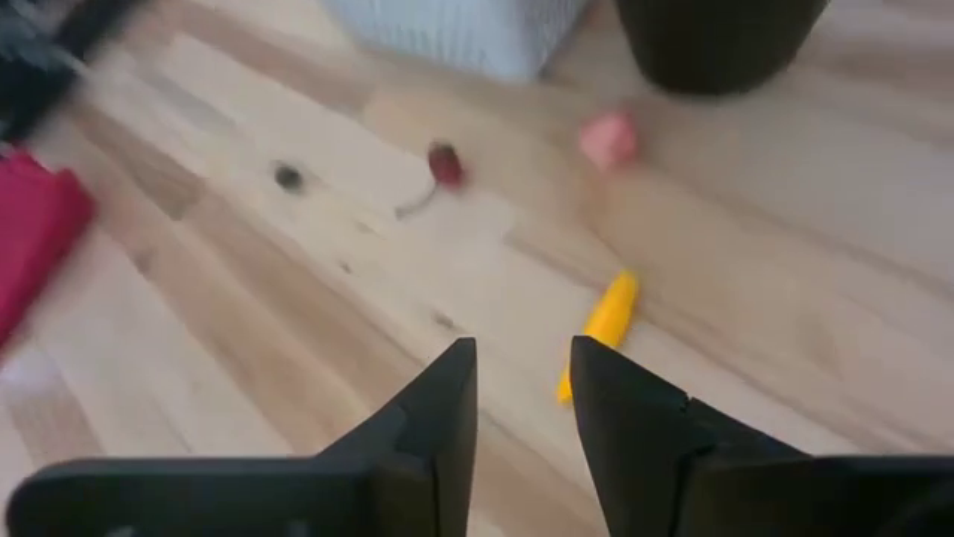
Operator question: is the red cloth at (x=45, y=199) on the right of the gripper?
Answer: Nope
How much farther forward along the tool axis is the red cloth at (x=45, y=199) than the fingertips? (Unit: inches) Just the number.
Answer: 10.6
